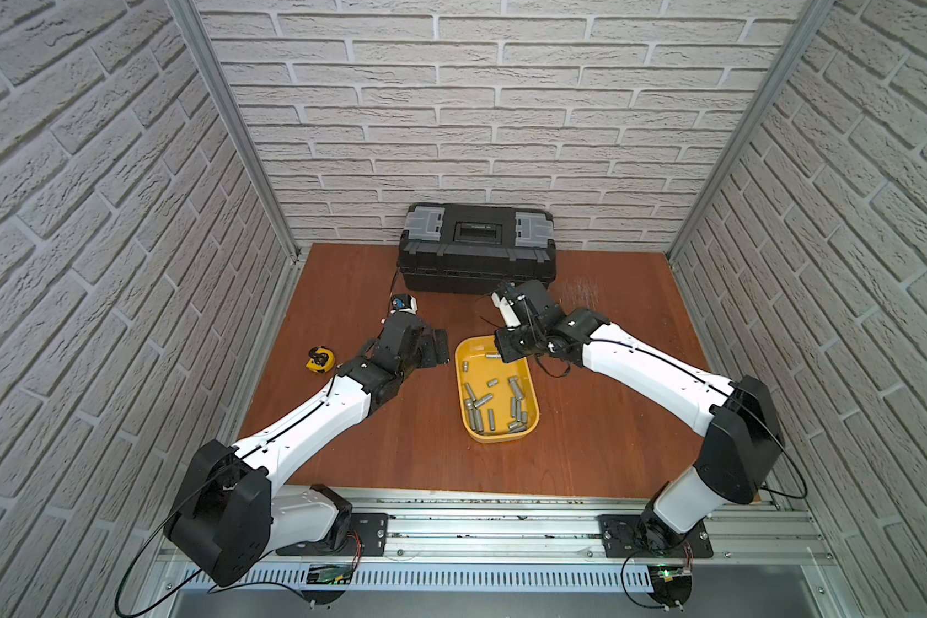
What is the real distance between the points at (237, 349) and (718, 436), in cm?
100.2
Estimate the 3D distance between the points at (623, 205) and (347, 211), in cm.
80.0
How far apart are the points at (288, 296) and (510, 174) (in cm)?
71.1
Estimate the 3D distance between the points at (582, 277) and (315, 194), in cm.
80.0
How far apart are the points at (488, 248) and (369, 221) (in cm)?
41.0
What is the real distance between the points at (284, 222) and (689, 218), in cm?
117.2
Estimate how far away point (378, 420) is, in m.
0.904
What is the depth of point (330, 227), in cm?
120.9
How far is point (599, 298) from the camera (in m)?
1.130
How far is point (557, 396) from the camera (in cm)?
94.1
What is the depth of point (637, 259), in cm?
123.0
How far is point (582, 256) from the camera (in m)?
1.237
